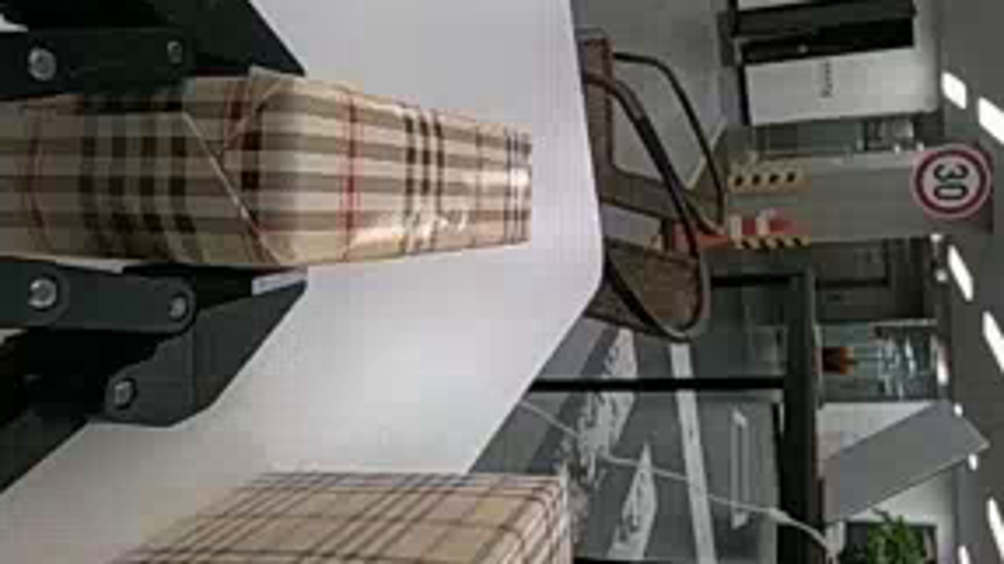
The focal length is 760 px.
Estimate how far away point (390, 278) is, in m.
0.334
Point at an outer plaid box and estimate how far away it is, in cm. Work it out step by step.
Location: (327, 537)
Edge pixels: (159, 535), (568, 535)
Size in pixels = 568 - 159 = 409 px
True size ≈ 10.9 cm
Distance from the camera = focal length × true size / size in pixels = 760 × 10.9 / 409 = 20.3 cm
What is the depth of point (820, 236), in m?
8.047
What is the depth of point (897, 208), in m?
7.811
